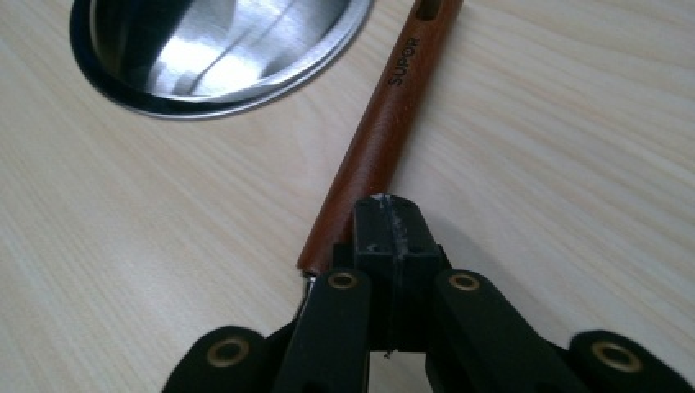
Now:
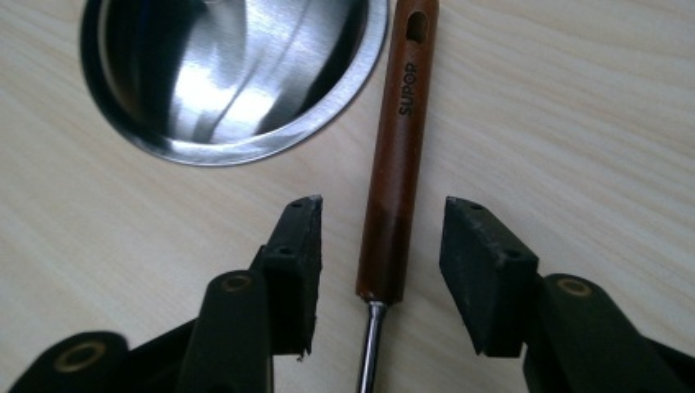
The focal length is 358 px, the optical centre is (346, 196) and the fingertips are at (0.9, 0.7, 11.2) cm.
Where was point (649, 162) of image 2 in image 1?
[637, 169]
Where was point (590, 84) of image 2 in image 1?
[577, 82]
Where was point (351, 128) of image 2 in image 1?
[314, 98]
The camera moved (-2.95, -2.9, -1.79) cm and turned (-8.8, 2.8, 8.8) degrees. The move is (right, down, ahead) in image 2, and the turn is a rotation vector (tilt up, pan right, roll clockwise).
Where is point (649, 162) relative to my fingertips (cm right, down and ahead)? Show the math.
In image 1: (637, 169)
Lens distortion: small
Corrected for the turn = (637, 169) rotated by (8.8, -2.8, -8.8) degrees = (606, 72)
Shift in y = 72 - 162 = -90 px
Pixels from centre = 72 - 196 = -124 px
Depth = (focal length * move down - pixels from centre * move ahead) / shift = (358 * (-2.9) - (-124) * (-1.79)) / (-90) = (-1038.2 - 221.96) / (-90) = -1260.16 / (-90) = 14.0 cm
Right of the camera ≈ 12.0 cm
Down from the camera ≈ -1.3 cm
From the fingertips = (right, down, depth) - fingertips = (12.0, -1.3, 14.0) - (0.9, 0.7, 11.2) = (11.1, -2.0, 2.8) cm
Between the fingers? no
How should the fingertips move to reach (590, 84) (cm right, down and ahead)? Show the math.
In image 1: (577, 82)
Lens distortion: small
Corrected for the turn = (577, 82) rotated by (8.8, -2.8, -8.8) degrees = (543, -13)
Shift in y = -13 - 84 = -97 px
Pixels from centre = -13 - 196 = -209 px
Depth = (focal length * move down - pixels from centre * move ahead) / shift = (358 * (-2.9) - (-209) * (-1.79)) / (-97) = (-1038.2 - 374.11) / (-97) = -1412.31 / (-97) = 14.6 cm
Right of the camera = (x - centre x) * depth / focal length = (590 - 346) * 14.6 / 358 = 10.0 cm
Down from the camera = (y - centre y) * depth / focal length = (84 - 196) * 14.6 / 358 = -4.6 cm
From the fingertips = (right, down, depth) - fingertips = (10.0, -4.6, 14.6) - (0.9, 0.7, 11.2) = (9.1, -5.3, 3.4) cm
Between the fingers? no
